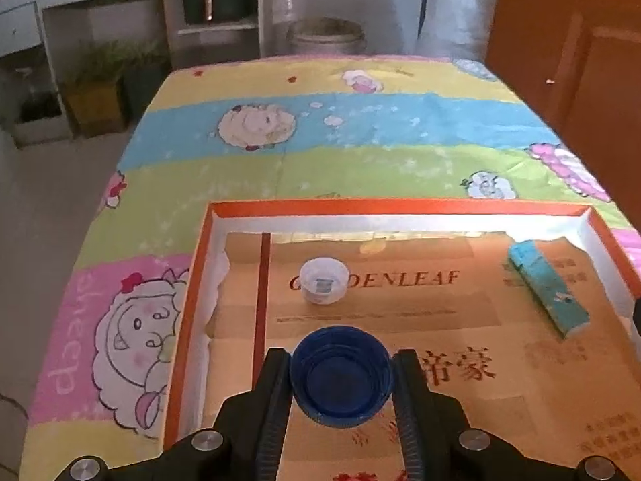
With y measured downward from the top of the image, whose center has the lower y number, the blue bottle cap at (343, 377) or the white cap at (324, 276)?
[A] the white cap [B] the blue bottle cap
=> [A] the white cap
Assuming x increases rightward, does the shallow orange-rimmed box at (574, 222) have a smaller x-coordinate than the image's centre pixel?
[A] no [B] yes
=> [A] no
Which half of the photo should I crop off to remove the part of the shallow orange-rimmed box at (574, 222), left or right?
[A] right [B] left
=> [A] right
